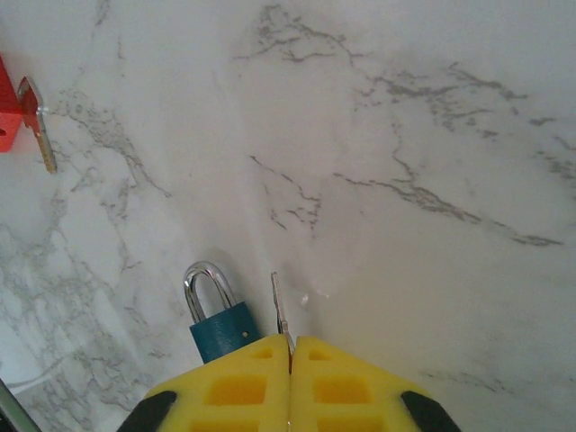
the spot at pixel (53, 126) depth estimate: 18 cm
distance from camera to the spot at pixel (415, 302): 8 cm
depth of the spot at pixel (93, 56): 14 cm
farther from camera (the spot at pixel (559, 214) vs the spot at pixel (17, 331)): the spot at pixel (17, 331)
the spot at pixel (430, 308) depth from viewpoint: 8 cm
